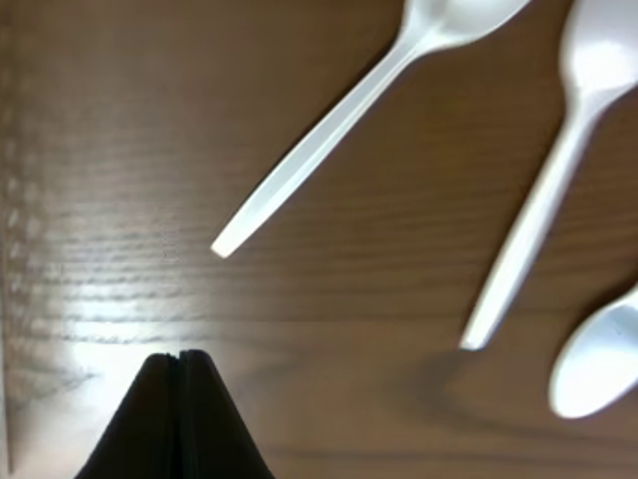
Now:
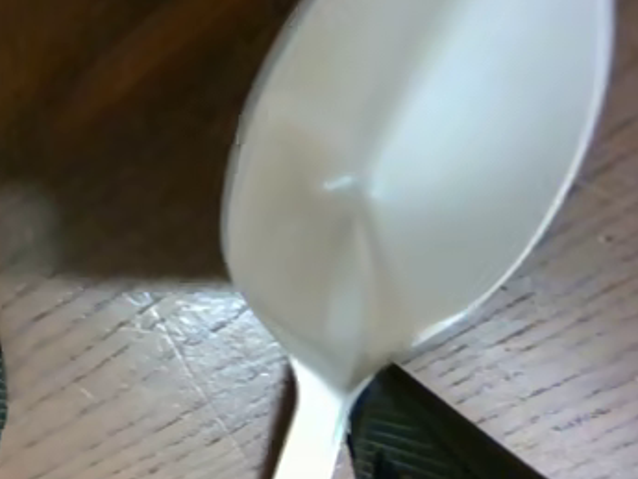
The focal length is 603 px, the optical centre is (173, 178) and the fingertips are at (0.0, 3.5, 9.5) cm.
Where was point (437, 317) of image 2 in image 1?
[465, 34]
